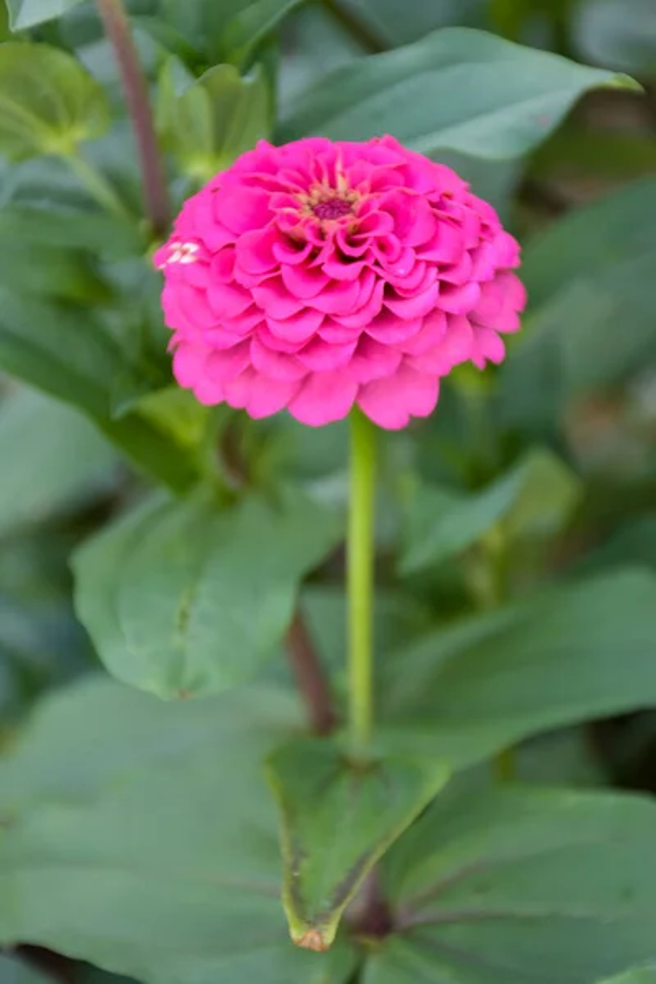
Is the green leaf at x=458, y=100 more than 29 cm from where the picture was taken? yes
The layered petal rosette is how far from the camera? 34.3 cm
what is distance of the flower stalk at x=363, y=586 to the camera 42.4 cm
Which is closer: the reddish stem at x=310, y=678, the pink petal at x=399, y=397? the pink petal
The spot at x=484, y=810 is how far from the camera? 45.5 cm
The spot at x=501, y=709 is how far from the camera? 46.7 cm
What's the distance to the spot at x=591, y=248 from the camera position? 49.4 cm
